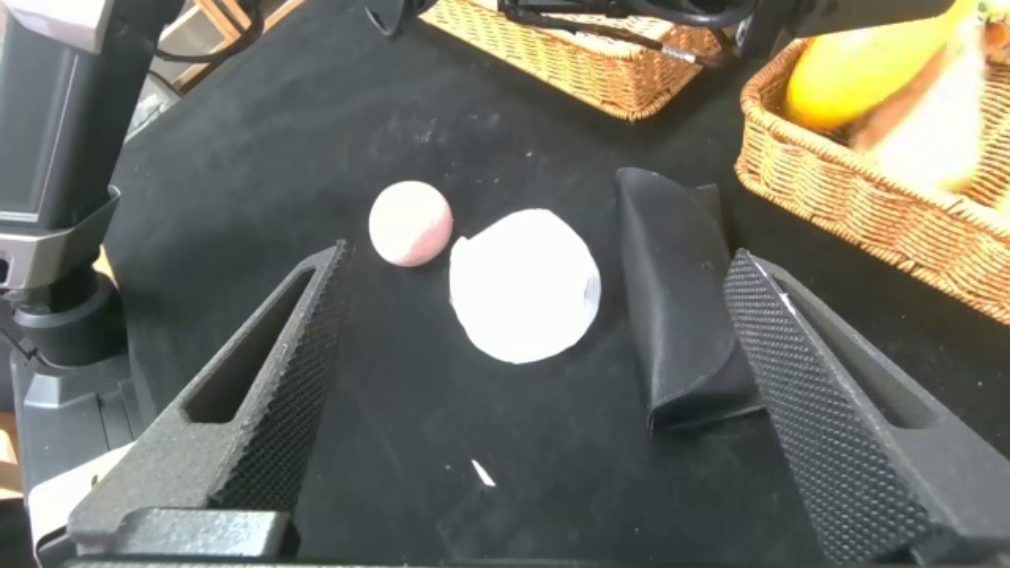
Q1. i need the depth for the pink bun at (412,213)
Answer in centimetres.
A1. 39.7 centimetres.

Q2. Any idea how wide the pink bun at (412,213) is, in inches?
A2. 2.6 inches.

